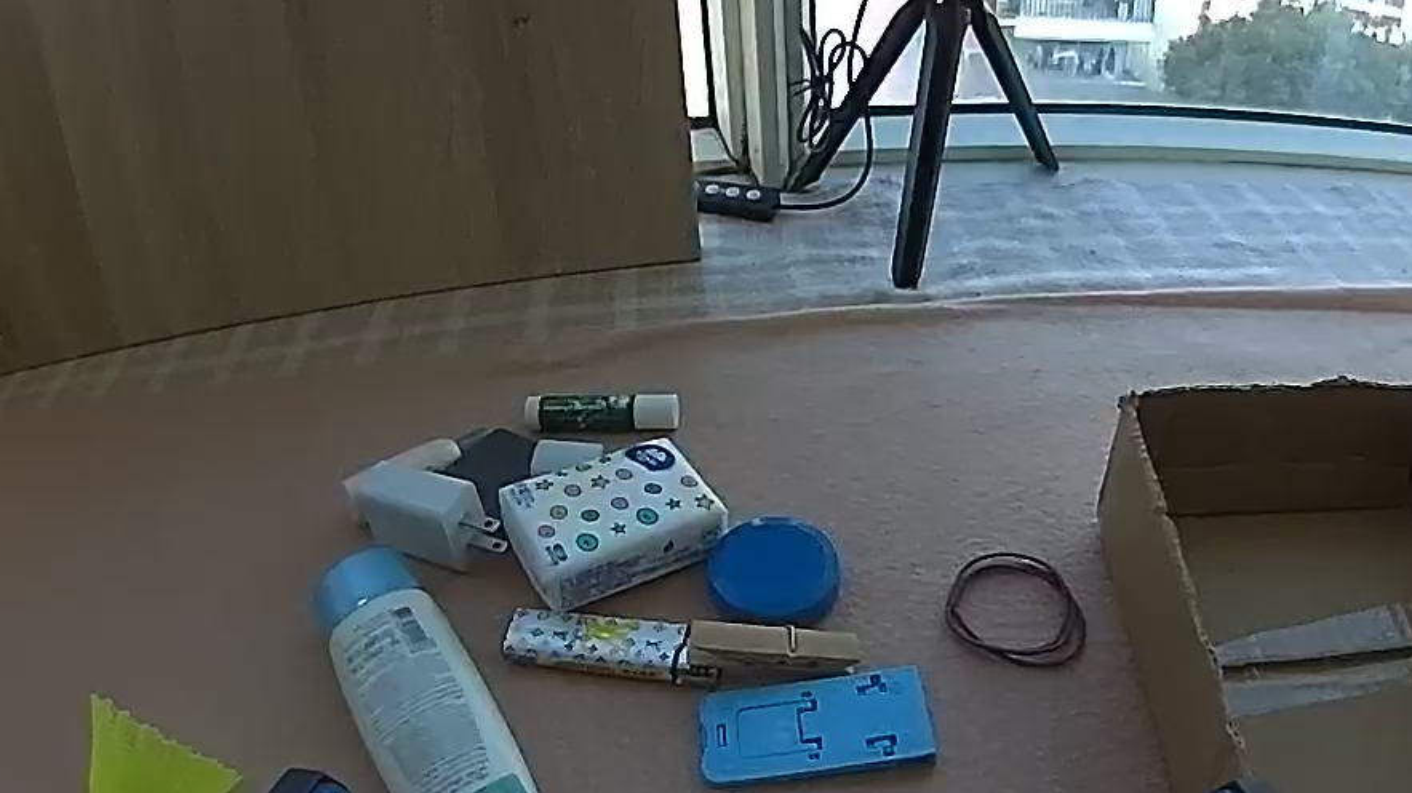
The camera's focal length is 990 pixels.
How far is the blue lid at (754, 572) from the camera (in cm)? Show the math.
Real size ≈ 5.0 cm
Edges: (706, 572), (841, 572)
Size in the image = 841 - 706 = 135 px
Depth = focal length · real size / size in the image = 990 · 5.0 / 135 = 36.7 cm
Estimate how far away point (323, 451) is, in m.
0.45
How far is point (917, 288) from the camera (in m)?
0.52
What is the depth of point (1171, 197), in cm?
60.6
